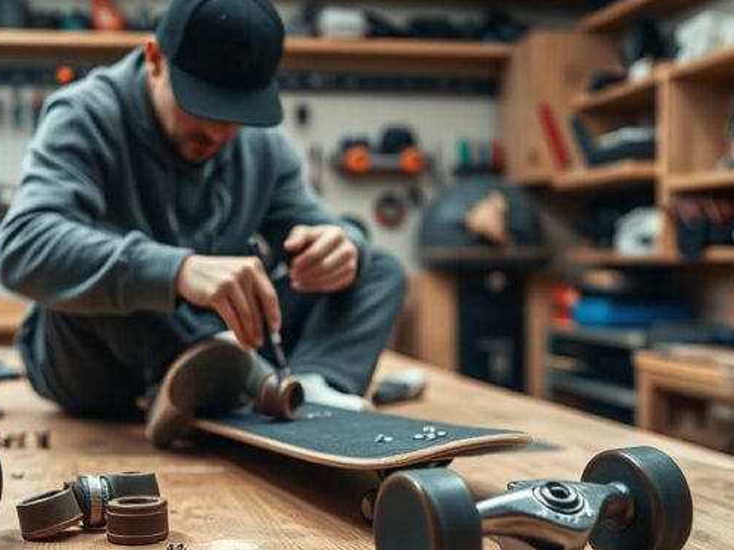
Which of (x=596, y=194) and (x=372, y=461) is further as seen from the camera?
(x=596, y=194)

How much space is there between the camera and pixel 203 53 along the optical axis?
5.42 ft

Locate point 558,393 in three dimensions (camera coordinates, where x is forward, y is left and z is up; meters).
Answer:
(4.51, -0.84, -0.53)

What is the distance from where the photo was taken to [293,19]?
15.8ft

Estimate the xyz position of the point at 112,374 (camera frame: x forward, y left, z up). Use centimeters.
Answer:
(191, 49, -19)

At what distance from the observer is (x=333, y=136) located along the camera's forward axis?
498cm

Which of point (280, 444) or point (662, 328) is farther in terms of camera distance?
point (662, 328)

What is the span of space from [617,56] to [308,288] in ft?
11.3

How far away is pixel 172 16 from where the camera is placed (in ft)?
5.56

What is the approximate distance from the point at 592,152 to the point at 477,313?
0.87 metres

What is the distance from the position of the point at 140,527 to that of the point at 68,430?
2.69 ft

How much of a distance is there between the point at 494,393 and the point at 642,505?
1.46 metres

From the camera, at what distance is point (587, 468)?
3.23 feet

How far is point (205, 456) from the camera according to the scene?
158 centimetres

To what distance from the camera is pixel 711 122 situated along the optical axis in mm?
3924

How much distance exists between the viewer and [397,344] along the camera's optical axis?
467 cm

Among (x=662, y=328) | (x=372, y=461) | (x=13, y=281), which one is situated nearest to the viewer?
(x=372, y=461)

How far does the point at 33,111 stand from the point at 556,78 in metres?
2.43

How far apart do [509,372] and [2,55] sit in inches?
109

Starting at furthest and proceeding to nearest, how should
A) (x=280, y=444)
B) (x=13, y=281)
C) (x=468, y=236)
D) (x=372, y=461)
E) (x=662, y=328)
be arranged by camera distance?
(x=468, y=236), (x=662, y=328), (x=13, y=281), (x=280, y=444), (x=372, y=461)

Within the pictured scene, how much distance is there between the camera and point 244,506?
1244mm

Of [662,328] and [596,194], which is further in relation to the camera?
[596,194]

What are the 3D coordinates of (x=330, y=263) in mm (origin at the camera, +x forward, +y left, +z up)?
(1745, 65, 19)
